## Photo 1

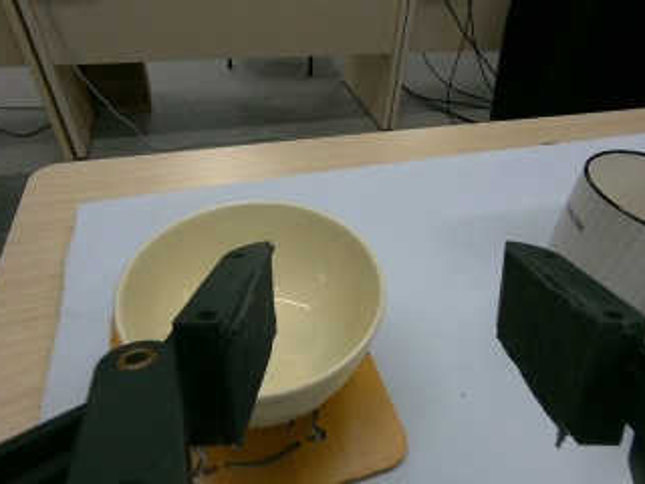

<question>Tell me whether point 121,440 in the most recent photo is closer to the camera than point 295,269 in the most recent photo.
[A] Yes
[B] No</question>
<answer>[A]</answer>
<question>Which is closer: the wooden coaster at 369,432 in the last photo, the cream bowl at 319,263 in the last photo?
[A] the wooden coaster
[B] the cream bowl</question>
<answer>[A]</answer>
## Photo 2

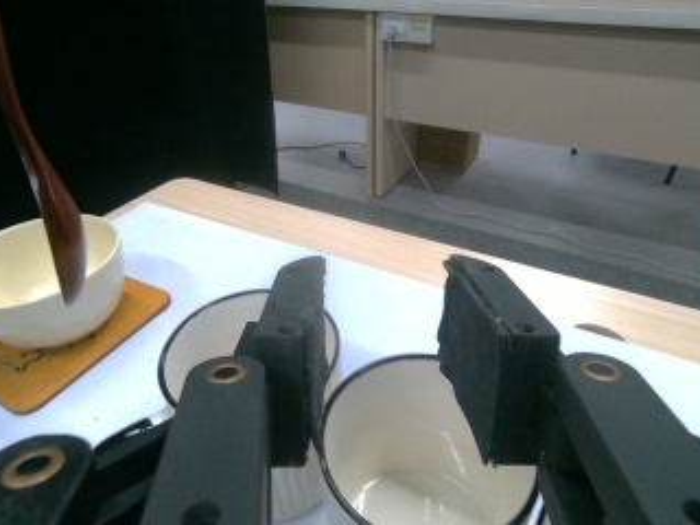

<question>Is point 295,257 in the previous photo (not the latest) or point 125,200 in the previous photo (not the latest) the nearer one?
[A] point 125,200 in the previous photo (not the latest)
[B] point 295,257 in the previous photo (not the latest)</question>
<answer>[B]</answer>
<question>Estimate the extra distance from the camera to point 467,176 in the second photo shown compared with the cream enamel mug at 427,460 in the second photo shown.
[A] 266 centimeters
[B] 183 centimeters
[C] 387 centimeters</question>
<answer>[B]</answer>
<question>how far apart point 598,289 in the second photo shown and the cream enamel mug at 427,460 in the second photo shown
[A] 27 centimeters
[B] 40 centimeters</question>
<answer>[A]</answer>
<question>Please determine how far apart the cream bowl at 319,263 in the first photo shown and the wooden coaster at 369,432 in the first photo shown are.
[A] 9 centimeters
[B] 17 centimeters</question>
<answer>[A]</answer>
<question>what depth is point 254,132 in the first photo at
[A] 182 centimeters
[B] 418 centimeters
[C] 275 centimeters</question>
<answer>[A]</answer>
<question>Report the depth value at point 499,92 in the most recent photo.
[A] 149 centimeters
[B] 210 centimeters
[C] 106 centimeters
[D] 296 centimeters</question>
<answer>[A]</answer>
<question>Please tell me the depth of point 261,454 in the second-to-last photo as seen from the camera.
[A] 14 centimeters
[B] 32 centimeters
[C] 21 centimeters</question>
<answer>[C]</answer>
